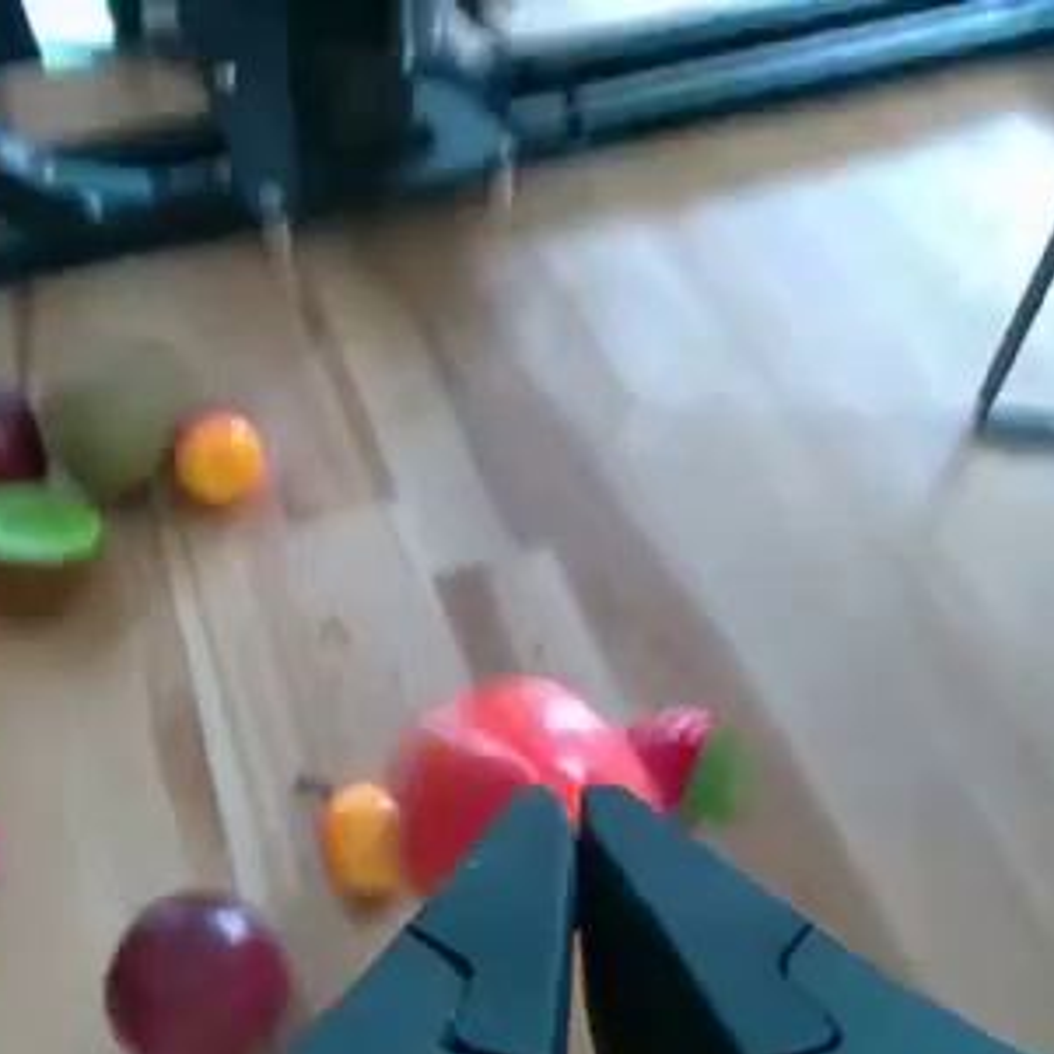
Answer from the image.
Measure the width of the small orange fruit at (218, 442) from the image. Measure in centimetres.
3 cm
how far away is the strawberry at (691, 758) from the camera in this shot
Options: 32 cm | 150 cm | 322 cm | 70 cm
32 cm
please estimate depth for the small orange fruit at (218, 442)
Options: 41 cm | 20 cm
41 cm
